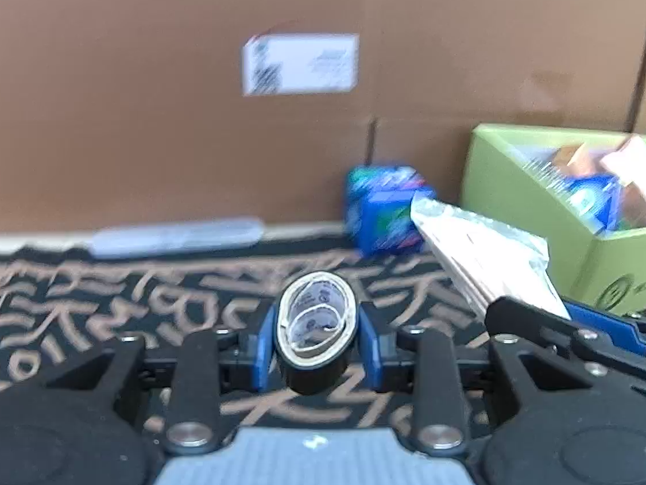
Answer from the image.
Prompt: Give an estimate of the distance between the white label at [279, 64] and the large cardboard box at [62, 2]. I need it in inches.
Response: 6.6 in

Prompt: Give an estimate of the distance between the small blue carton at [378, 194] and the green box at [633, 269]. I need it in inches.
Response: 7.8 in

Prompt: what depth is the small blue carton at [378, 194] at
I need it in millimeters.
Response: 309 mm

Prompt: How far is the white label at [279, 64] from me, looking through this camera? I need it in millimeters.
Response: 295 mm

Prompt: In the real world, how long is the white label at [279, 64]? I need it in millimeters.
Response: 85 mm

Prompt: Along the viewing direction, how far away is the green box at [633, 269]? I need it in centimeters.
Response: 23.2 cm

